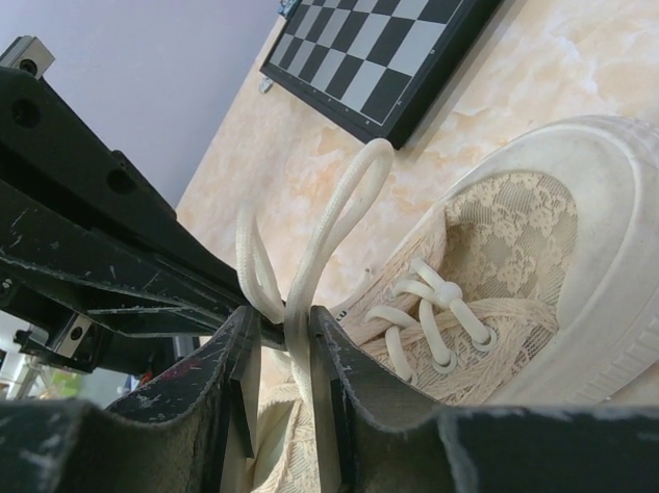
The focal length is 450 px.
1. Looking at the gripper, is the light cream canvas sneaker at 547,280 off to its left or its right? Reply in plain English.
To grasp the light cream canvas sneaker at 547,280, the jaws have to slide right.
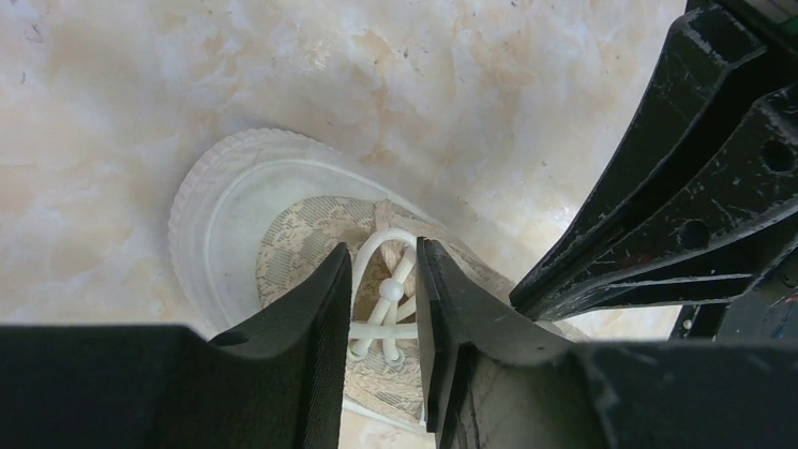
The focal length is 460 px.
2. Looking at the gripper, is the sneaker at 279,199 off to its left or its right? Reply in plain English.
To grasp the sneaker at 279,199, the jaws have to slide left.
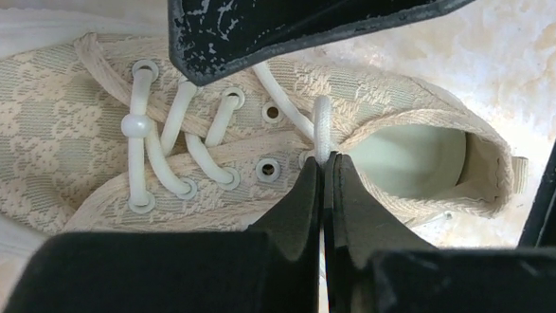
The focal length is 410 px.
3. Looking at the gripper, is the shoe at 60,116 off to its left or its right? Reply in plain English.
To grasp the shoe at 60,116, the jaws have to slide left.
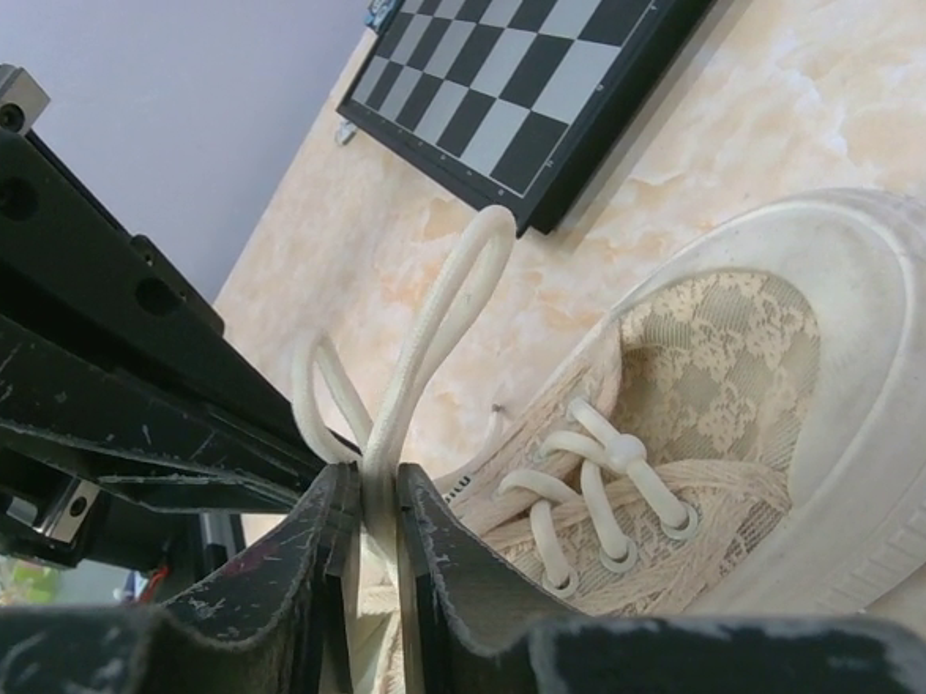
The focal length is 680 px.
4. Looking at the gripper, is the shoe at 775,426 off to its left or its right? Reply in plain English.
To grasp the shoe at 775,426, the jaws have to slide right.
